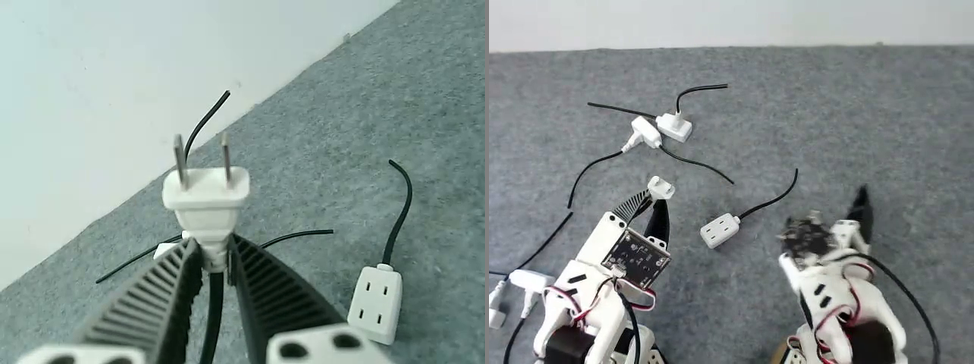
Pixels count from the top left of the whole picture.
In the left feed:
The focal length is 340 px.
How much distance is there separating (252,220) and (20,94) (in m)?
0.306

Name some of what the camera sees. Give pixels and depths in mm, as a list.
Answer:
- socket (373, 303): 242 mm
- plug (206, 194): 94 mm

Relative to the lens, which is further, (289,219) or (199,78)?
(199,78)

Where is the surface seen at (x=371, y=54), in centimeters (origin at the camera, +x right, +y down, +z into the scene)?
(19.2, -18.9, 50.4)

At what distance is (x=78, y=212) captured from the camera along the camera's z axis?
49.2cm

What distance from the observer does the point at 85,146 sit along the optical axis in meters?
0.457

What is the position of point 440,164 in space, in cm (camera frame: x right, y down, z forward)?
(18.7, -1.8, 32.2)

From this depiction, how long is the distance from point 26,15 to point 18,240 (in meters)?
0.290

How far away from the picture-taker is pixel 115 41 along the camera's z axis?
41.8 centimetres

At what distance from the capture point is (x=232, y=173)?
99mm

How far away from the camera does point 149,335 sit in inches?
3.07

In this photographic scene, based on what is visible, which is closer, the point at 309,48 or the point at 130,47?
the point at 130,47

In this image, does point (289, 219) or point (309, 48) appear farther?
point (309, 48)

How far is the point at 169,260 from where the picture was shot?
0.108m

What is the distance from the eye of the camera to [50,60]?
39.7 centimetres

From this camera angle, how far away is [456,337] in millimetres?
224

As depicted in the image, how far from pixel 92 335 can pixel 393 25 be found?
596mm
